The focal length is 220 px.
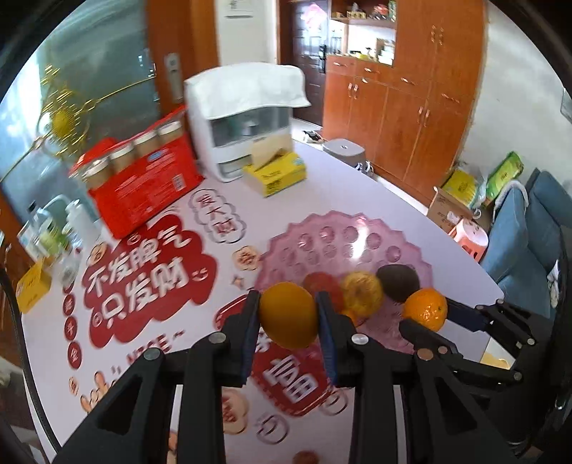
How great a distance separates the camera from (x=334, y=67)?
1.535 meters

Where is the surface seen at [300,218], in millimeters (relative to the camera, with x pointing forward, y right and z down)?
(469, 34, -50)

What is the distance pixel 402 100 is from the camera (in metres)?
1.277

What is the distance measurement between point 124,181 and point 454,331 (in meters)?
0.731

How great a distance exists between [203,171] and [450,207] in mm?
1539

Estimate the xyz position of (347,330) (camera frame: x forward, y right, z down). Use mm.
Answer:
(84, 26, 37)

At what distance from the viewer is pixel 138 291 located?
13.85 inches

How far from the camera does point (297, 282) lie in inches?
13.65

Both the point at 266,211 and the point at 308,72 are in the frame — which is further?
the point at 308,72

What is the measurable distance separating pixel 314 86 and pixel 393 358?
3.144m

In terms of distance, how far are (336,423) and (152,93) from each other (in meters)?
0.827

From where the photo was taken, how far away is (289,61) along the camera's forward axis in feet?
7.652

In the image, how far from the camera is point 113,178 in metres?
0.352

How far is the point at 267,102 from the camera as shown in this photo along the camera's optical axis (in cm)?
43.5

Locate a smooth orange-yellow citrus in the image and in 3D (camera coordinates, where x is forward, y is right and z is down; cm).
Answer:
(288, 314), at (10.0, 0.2, 3.4)

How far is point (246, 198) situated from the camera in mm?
518

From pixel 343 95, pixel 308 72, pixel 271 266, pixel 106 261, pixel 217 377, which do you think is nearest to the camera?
pixel 217 377

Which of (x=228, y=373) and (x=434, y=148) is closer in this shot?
(x=228, y=373)
